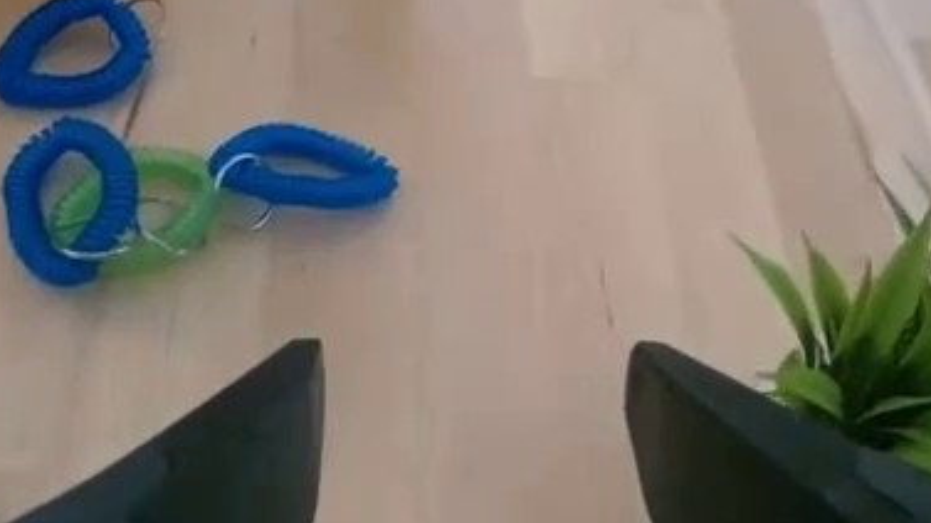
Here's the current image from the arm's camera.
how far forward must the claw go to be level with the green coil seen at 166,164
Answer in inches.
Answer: Close to 6.3 in.
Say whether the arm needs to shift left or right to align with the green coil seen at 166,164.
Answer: Left!
